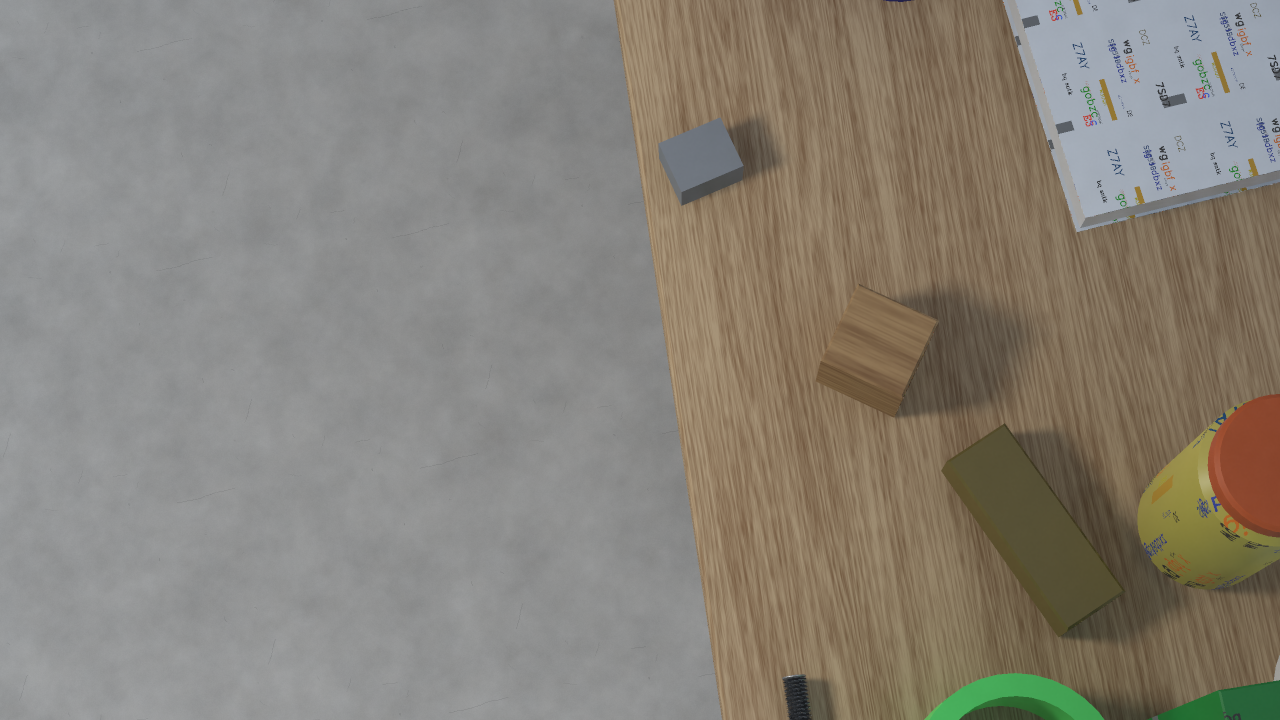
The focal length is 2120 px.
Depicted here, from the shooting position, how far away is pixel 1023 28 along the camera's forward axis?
1.089m

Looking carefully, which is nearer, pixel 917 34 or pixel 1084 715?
pixel 1084 715

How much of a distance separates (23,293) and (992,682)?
1.293m

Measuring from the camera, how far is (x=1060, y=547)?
3.313ft

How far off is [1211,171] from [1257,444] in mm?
211

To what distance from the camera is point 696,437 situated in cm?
105.3

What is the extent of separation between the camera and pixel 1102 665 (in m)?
1.021

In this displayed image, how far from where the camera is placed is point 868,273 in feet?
3.519

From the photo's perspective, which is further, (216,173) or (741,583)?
(216,173)

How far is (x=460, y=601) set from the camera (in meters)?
1.927

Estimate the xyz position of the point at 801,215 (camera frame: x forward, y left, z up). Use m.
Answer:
(1.081, -0.082, 0.074)

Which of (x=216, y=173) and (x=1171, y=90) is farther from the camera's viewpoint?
(x=216, y=173)

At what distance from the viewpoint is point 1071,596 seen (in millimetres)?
1004

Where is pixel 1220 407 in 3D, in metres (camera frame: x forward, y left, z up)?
(1.052, -0.288, -0.024)

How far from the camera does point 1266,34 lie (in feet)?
3.531

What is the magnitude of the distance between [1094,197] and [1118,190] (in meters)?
0.013

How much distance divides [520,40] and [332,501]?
48.4cm
